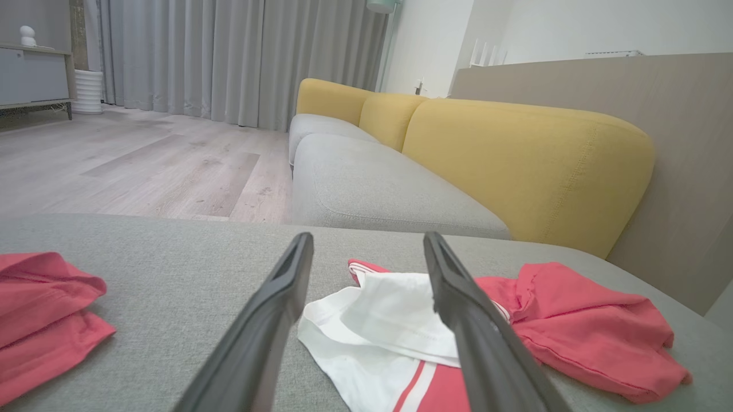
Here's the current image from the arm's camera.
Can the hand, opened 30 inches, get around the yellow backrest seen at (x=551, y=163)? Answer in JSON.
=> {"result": true}
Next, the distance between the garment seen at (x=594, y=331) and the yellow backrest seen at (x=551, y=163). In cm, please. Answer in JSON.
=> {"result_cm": 58.2}
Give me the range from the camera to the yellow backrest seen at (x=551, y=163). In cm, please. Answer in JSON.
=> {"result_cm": 71.8}
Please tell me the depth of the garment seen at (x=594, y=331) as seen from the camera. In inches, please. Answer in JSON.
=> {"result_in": 10.3}
